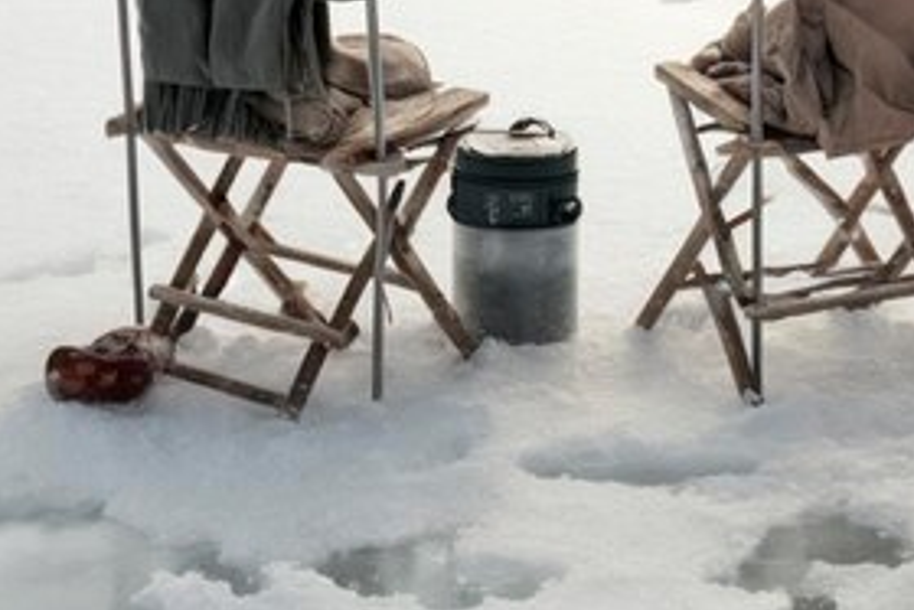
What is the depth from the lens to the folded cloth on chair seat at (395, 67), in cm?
482.8
